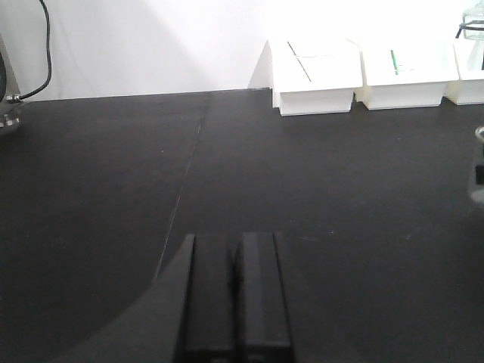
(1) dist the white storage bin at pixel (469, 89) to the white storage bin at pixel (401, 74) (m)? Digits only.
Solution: 0.126
